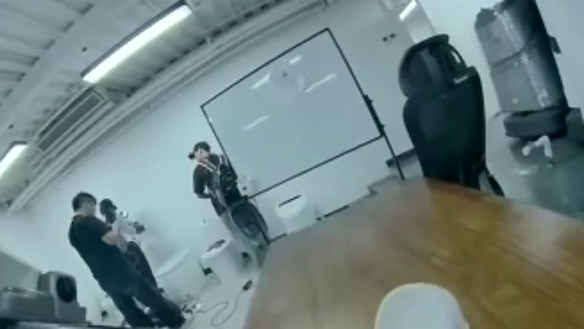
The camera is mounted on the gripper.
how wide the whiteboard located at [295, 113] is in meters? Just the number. 1.16
